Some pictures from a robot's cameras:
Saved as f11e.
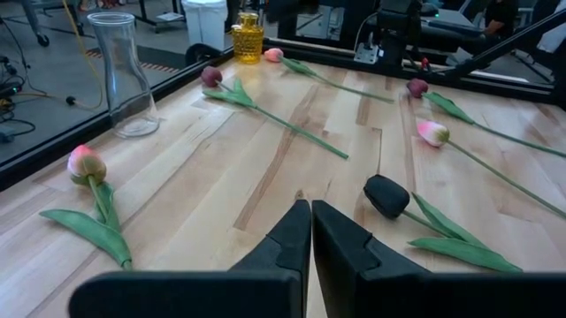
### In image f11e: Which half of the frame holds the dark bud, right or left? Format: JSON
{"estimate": "right"}

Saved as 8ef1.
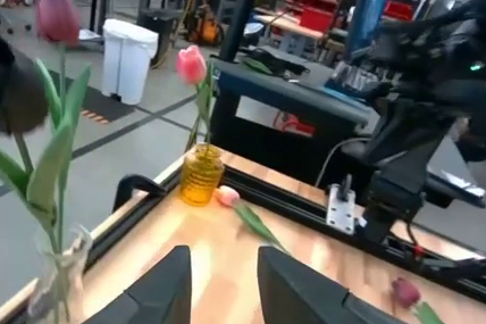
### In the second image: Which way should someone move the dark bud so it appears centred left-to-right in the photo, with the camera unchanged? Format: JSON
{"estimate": "right"}

